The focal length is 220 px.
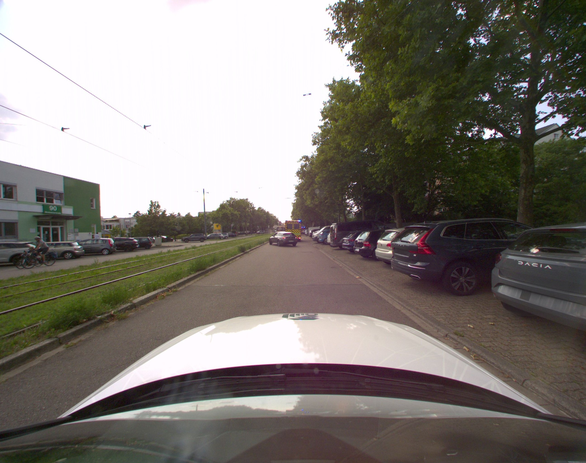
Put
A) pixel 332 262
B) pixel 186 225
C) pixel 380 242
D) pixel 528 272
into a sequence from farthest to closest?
pixel 186 225
pixel 332 262
pixel 380 242
pixel 528 272

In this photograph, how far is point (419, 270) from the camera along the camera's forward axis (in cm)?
492

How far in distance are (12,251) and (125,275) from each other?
13.4 m

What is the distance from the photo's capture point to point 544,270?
9.06 ft

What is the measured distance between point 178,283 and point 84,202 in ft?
120

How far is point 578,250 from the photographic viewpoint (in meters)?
2.53

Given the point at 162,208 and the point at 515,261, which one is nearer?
the point at 515,261

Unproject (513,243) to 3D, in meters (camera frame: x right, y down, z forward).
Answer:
(3.27, 0.20, 3.31)

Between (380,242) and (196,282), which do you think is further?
(380,242)

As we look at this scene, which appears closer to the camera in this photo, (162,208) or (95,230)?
(95,230)

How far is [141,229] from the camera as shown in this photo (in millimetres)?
38854

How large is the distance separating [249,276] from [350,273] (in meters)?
3.54

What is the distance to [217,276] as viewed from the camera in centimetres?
745

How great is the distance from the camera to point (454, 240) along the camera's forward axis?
4860mm

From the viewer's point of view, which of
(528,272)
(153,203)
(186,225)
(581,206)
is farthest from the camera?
(186,225)

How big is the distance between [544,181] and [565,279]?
32755 millimetres

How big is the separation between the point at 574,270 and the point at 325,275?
5.68m

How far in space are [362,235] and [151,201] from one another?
147 feet

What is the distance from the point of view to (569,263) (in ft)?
8.31

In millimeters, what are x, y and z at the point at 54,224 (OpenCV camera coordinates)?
(-33405, -735, 30164)

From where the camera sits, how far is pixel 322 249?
58.7ft

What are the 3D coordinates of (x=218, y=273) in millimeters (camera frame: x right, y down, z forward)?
(-2884, 1571, 8071)

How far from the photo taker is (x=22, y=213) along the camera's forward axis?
77.7ft
